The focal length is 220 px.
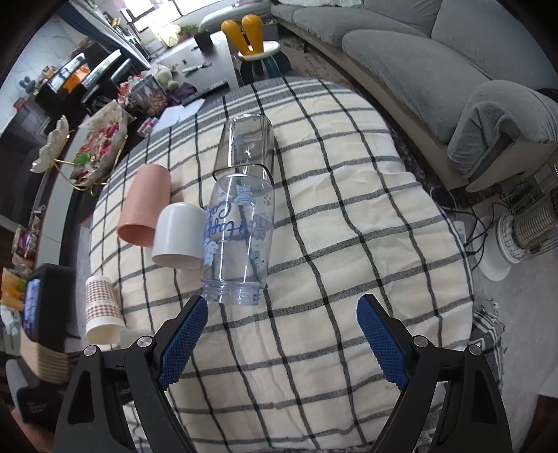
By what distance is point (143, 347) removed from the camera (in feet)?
0.21

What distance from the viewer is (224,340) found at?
0.706 feet

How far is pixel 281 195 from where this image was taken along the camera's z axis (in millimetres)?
256

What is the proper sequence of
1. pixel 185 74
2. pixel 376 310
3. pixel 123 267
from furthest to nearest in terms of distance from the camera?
pixel 185 74 → pixel 123 267 → pixel 376 310

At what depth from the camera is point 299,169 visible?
0.859 feet

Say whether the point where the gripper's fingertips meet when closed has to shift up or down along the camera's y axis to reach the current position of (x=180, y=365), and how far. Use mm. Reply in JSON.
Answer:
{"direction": "down", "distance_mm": 17}

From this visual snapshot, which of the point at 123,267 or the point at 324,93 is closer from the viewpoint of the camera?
the point at 123,267

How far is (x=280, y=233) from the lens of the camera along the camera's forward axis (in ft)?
0.79

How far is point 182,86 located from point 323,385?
34.60 inches

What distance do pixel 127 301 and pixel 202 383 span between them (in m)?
0.17

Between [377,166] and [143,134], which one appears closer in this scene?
[377,166]

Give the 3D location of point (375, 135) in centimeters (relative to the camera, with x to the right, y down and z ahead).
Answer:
(13.1, -14.8, 25.6)

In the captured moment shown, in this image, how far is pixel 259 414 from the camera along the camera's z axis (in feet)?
0.59

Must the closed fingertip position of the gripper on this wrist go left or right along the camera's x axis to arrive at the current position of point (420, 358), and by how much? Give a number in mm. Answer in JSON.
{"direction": "right", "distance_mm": 50}

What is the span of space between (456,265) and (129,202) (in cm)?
40.6

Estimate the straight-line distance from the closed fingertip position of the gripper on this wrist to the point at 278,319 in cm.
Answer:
9.6

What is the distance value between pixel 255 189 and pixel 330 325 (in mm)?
152

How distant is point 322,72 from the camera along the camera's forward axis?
1042 millimetres

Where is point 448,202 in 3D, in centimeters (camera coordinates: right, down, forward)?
(64.6, -14.5, 64.1)

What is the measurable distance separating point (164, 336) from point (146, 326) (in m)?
0.23

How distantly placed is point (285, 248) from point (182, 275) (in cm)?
13.7

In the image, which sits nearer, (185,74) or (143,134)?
(143,134)

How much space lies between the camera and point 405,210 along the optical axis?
0.22m

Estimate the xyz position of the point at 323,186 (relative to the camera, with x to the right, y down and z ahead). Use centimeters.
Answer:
(4.9, -6.3, 24.8)

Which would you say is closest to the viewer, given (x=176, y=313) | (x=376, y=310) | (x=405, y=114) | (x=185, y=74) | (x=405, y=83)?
(x=376, y=310)

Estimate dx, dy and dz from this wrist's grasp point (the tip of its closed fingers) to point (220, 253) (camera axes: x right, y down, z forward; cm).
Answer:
(-5.4, -2.5, 4.9)

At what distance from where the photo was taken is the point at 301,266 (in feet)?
0.74
